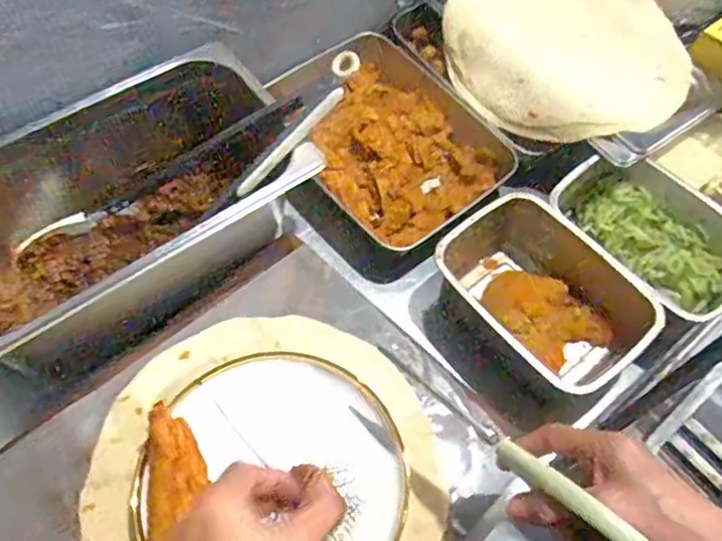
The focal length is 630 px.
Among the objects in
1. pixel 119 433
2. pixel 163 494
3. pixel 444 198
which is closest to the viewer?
pixel 163 494

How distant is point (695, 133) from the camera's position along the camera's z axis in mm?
702

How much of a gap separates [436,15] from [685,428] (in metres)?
0.937

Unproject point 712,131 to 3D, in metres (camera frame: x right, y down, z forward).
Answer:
(0.395, -0.157, 0.705)

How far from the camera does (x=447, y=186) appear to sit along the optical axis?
703 mm

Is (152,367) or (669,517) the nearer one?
(669,517)

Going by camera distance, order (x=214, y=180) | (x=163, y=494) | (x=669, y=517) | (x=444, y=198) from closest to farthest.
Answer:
(x=669, y=517)
(x=163, y=494)
(x=214, y=180)
(x=444, y=198)

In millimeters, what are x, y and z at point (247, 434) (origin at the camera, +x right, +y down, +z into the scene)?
(-91, 133, 505)

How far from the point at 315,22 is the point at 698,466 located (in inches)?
42.37

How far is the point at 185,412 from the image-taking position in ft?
1.671

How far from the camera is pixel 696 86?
0.718m

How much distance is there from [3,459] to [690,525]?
0.486 m

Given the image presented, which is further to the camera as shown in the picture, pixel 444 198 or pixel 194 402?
pixel 444 198

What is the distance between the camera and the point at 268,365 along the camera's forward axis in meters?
0.537

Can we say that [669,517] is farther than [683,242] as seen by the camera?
No

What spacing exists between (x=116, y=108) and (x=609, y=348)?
51.4 cm

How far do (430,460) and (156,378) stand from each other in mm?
237

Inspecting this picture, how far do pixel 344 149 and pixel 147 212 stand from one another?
21.8 centimetres

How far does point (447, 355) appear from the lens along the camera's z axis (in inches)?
24.25

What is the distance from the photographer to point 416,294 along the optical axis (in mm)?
627

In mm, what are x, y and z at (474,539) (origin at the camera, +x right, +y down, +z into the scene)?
(86, 204, 476)

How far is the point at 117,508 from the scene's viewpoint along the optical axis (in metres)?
0.483

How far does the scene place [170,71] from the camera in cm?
57.4
